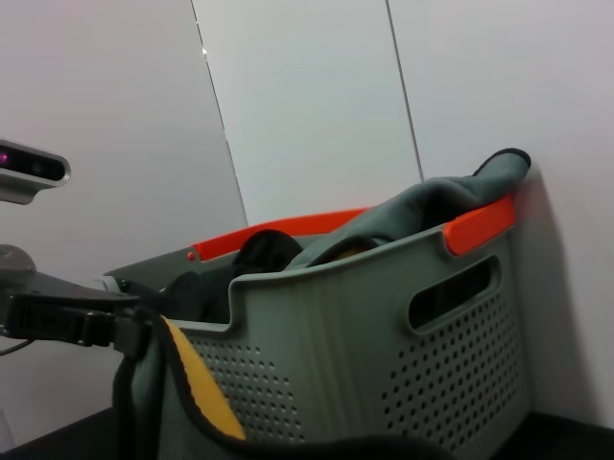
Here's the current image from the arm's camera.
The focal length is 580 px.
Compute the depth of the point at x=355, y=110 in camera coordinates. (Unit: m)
0.653 m
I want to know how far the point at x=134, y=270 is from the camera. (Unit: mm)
633 mm
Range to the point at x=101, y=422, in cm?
74.5 cm
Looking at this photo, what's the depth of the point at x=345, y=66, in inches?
25.6 in
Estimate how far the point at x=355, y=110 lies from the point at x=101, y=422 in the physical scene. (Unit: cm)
50.2 cm
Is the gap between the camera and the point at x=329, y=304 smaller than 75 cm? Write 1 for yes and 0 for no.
1
